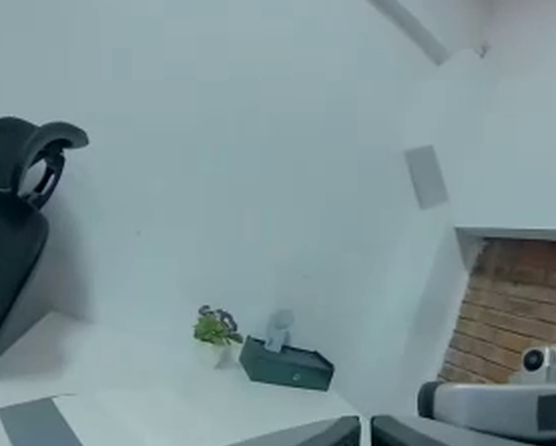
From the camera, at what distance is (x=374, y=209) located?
99.1cm

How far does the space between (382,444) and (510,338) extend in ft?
3.146

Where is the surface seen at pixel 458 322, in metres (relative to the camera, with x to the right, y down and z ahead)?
(0.636, 0.349, 0.908)

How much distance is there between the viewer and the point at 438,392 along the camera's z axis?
11.7 centimetres

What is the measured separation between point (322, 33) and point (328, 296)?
864mm

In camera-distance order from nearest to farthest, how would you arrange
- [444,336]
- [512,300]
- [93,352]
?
[93,352] < [512,300] < [444,336]

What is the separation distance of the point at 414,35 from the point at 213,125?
2.903 feet

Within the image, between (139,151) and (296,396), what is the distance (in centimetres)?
72.9

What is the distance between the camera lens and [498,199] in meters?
0.806

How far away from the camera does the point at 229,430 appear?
1.495 ft

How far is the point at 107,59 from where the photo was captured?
29.34 inches

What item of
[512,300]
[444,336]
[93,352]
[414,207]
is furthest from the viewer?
[414,207]

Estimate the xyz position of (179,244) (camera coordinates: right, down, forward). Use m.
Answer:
(-0.256, 0.051, 0.801)

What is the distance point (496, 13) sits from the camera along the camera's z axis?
118.0 cm

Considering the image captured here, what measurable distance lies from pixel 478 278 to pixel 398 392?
1.657ft

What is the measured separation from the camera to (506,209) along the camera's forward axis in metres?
0.764

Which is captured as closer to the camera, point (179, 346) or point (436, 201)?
point (179, 346)

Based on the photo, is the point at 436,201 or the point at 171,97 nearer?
the point at 171,97

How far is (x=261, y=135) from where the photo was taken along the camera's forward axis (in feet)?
2.876

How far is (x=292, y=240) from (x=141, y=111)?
0.530 m

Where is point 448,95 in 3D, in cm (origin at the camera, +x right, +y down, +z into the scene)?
(60.3, -50.0, 98.6)

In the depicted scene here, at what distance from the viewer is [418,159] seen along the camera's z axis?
99.5 cm
